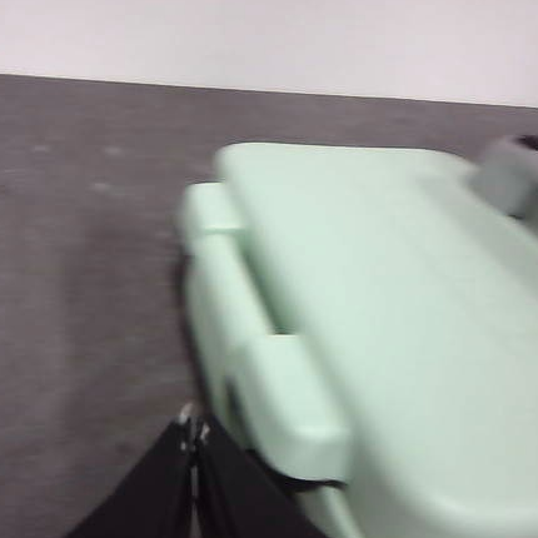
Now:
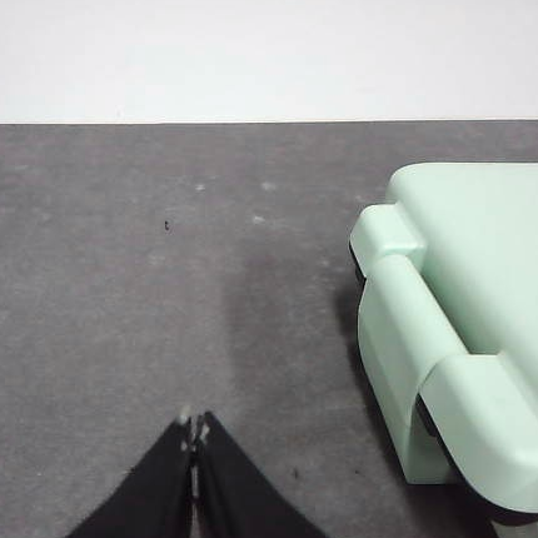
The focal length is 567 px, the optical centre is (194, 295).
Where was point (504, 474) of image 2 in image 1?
[287, 446]
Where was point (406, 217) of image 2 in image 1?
[230, 196]
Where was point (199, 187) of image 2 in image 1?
[39, 148]
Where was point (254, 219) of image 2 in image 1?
[96, 186]
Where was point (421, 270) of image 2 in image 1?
[242, 250]
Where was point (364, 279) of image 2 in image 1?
[190, 257]
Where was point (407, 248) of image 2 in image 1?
[228, 228]
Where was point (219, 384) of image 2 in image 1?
[51, 362]
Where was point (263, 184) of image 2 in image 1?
[107, 148]
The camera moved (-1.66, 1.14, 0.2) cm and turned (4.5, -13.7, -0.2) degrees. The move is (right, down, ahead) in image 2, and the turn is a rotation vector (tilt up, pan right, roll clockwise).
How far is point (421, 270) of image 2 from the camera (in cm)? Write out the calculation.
Same point in image 1: (242, 250)
Lens distortion: small
Corrected for the turn = (242, 250) rotated by (-4.5, 13.7, 0.2) degrees = (384, 294)
Shift in x = 384 − 421 = -37 px
Pixels from centre = 384 − 194 = 190 px
Depth = (focal length × move right − pixels from centre × move ahead) / shift = (567 × (-1.66) − 190 × 0.2) / (-37) = (-941.22 − 38) / (-37) = -979.22 / (-37) = 26.5 cm
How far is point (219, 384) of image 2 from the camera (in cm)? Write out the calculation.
Same point in image 1: (51, 362)
Lens distortion: small
Corrected for the turn = (51, 362) rotated by (-4.5, 13.7, 0.2) degrees = (188, 405)
Shift in x = 188 − 219 = -31 px
Pixels from centre = 188 − 194 = -6 px
Depth = (focal length × move right − pixels from centre × move ahead) / shift = (567 × (-1.66) − (-6) × 0.2) / (-31) = (-941.22 − (-1.2)) / (-31) = -940.02 / (-31) = 30.3 cm
